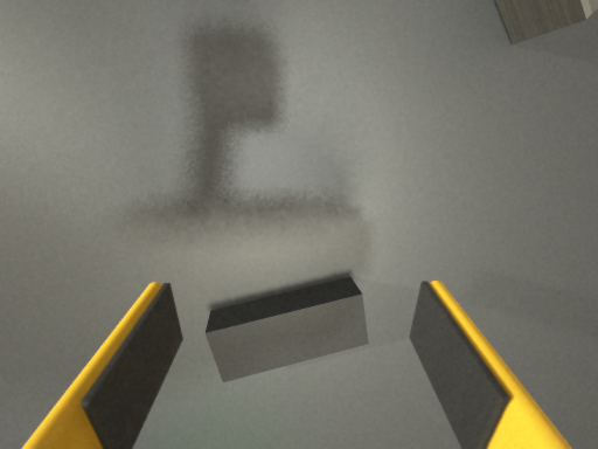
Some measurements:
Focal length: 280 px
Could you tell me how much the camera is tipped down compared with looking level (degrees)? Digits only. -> 70
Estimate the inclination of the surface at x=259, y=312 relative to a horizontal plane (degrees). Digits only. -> 89
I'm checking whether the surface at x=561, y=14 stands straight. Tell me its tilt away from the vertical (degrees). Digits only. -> 0
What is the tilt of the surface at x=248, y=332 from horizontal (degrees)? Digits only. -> 0
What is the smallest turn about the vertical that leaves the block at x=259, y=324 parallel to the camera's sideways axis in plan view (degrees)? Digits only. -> 10
